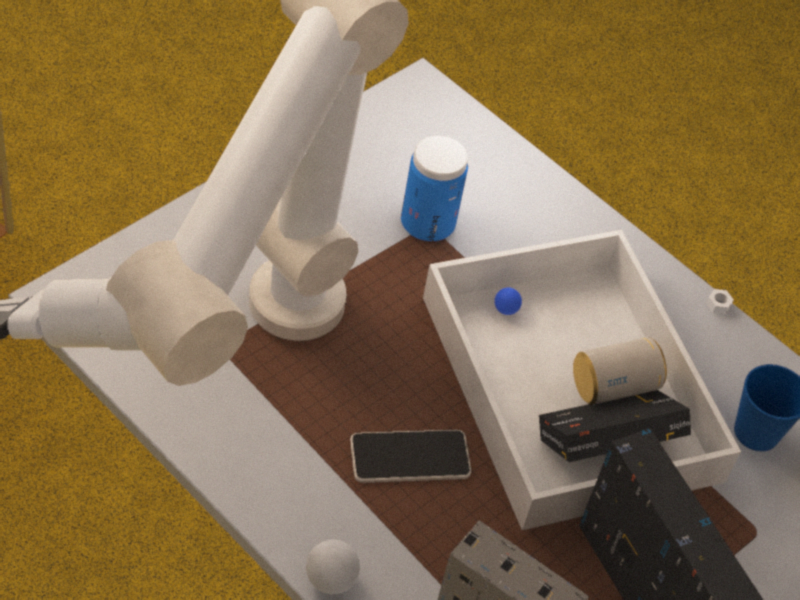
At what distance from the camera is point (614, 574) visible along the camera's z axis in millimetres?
2008

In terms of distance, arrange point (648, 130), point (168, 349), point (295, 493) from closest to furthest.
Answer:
point (168, 349), point (295, 493), point (648, 130)

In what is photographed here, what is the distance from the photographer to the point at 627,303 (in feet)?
7.594

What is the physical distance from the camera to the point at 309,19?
179.8cm

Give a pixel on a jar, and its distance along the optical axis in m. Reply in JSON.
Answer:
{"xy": [434, 188], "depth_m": 2.257}

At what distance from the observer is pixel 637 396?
2164 millimetres

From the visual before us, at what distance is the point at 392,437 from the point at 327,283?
227mm

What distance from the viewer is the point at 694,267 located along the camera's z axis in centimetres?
365.4

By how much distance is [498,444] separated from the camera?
208.1 cm

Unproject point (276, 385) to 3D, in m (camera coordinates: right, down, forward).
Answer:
(-0.169, 0.117, 2.153)

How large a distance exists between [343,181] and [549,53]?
2.137 m

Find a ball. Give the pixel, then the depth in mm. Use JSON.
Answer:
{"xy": [333, 567], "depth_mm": 1916}

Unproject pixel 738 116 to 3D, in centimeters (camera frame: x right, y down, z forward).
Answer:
(85.9, -46.6, 399.9)

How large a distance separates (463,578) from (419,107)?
974 mm

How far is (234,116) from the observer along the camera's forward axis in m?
3.791

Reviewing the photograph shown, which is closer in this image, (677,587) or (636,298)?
(677,587)

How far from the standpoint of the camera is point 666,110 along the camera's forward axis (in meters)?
3.982

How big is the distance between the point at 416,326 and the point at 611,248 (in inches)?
12.57

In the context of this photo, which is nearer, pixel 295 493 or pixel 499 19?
pixel 295 493
